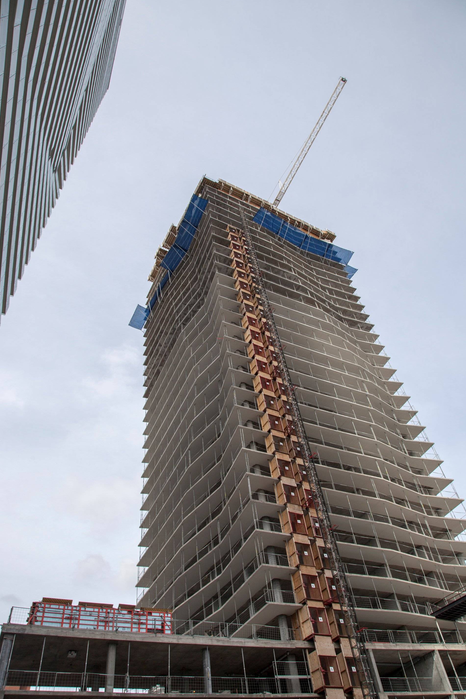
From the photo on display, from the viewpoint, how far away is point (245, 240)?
65.4 m

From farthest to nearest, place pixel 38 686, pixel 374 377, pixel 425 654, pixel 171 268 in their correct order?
pixel 171 268 > pixel 374 377 > pixel 425 654 > pixel 38 686

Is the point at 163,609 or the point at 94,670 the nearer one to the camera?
the point at 94,670

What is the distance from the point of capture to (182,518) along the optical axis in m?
48.1

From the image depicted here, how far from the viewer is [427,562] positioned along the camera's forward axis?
141 feet

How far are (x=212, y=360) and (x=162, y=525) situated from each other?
17.9m

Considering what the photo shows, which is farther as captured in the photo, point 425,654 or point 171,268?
point 171,268

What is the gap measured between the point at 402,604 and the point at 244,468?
16.6 m

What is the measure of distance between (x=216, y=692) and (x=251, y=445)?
704 inches

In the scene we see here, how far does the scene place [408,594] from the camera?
40.8 m

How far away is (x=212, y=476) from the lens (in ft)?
153

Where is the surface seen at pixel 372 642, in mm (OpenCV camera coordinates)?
(9320, 19610, 34412)

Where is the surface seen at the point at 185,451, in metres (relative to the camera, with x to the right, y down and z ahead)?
(-4.90, 10.41, 52.56)

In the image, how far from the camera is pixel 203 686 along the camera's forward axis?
1159 inches

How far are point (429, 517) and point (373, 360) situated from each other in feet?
77.1

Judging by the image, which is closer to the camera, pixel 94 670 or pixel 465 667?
pixel 94 670

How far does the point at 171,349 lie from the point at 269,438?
95.4ft

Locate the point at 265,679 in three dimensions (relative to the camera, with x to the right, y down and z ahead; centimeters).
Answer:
(200, 2057, 3212)

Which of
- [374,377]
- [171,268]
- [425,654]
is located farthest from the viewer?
[171,268]

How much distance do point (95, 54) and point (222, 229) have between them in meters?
24.9

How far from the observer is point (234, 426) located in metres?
44.4

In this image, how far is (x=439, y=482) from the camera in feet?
178

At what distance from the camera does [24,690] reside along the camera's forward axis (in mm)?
24113
